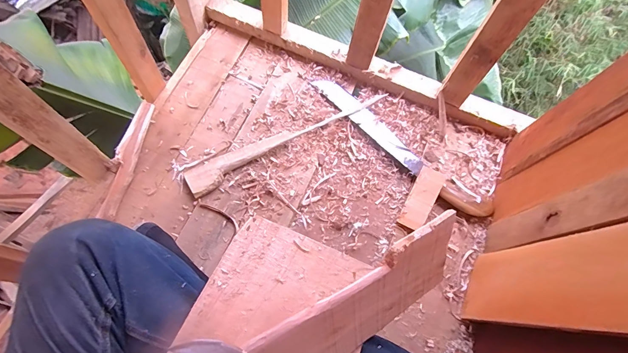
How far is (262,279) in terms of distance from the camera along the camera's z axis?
1.369 feet

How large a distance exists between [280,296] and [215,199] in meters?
0.28

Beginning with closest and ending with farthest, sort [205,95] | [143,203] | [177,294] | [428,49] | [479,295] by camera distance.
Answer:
[177,294]
[479,295]
[143,203]
[205,95]
[428,49]

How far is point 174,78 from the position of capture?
0.71 m

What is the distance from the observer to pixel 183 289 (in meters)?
0.41

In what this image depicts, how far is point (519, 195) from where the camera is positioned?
58.8cm

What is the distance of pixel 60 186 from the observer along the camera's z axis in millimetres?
1586

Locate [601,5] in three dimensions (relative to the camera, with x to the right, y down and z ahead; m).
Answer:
(1.556, -0.928, 1.913)

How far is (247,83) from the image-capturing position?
72.1cm

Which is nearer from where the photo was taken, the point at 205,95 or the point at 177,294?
the point at 177,294

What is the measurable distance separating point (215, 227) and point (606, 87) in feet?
2.07

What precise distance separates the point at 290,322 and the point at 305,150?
1.363 ft

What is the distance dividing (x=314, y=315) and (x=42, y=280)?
28.6 cm

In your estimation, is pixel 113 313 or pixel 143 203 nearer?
pixel 113 313

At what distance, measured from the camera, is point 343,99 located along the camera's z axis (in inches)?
28.17

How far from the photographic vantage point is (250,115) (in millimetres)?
690

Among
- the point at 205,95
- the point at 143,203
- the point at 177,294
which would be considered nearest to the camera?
the point at 177,294

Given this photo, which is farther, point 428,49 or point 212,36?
point 428,49

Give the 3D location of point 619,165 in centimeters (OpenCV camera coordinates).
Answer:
(35.1, -1.3, 40.4)

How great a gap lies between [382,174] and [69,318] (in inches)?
21.16

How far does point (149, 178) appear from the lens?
63.0 cm

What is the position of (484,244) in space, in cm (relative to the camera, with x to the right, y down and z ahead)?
(31.1, 12.5, 62.7)

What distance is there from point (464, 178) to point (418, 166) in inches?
3.81
